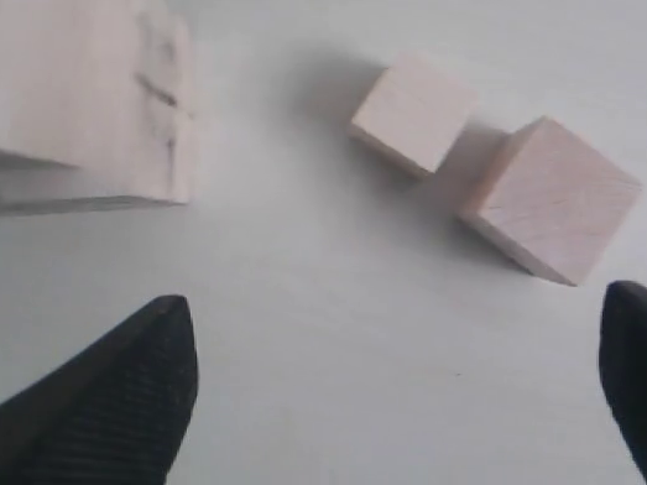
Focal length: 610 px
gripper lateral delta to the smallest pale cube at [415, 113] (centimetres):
1.2 right
